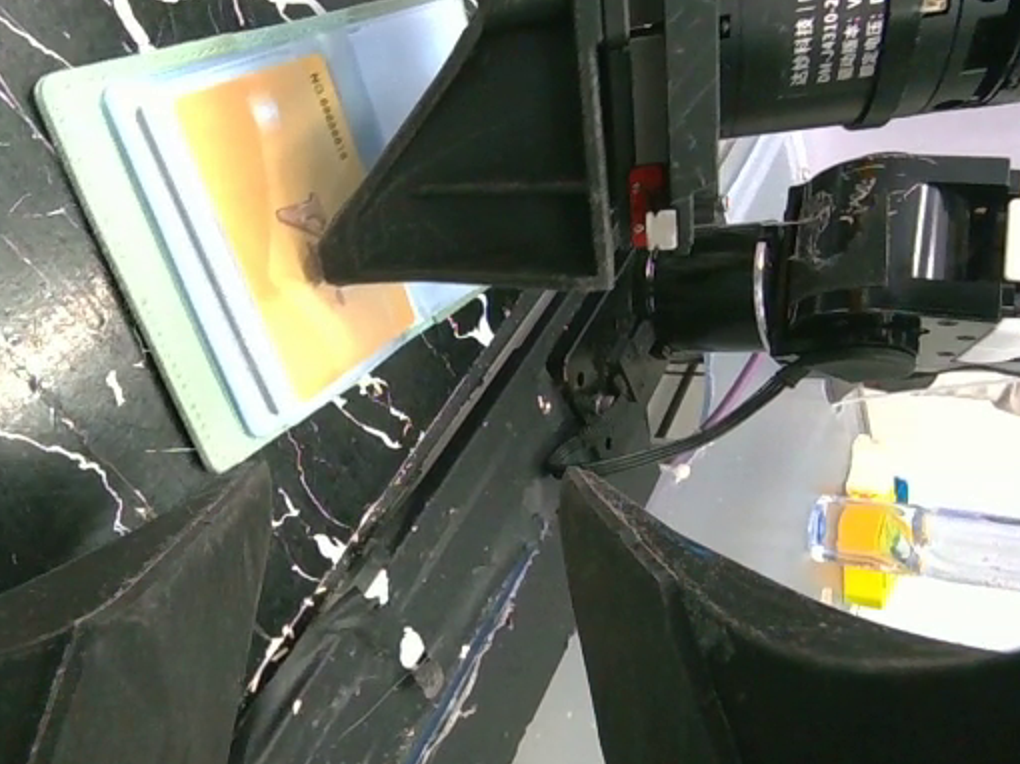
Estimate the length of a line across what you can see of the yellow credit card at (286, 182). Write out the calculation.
True span ≈ 8.7 cm
Edges: (245, 76), (357, 367)
Apparent span = sqrt((357 - 245)^2 + (367 - 76)^2) = 312 px
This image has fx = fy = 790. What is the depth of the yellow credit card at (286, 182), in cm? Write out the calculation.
Depth = focal length * true span / apparent span = 790 * 8.7 / 312 = 22.0 cm
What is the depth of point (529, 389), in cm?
33.4
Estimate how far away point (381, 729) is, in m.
0.269
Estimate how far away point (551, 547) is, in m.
0.341
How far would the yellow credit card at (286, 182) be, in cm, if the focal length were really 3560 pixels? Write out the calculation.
Depth = focal length * true span / apparent span = 3560 * 8.7 / 312 = 99.3 cm
